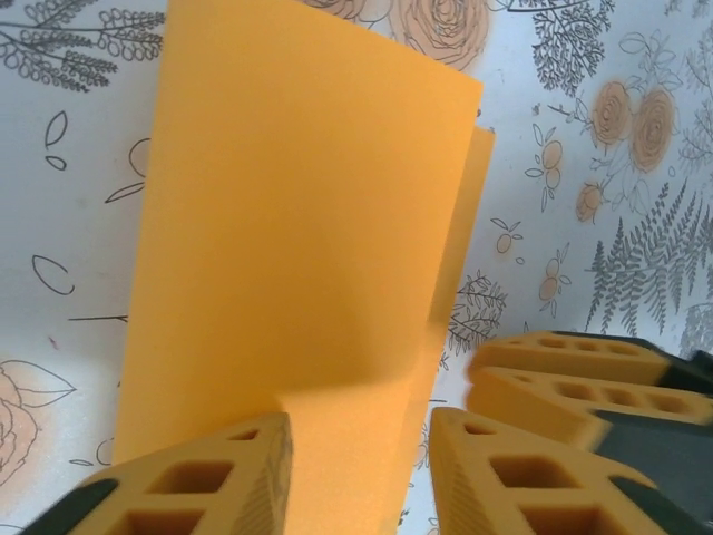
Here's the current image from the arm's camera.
the orange paper @ (310, 142) alignment move from the gripper's centerline (centimetres; use signs: + is right and up): (-1, 6)
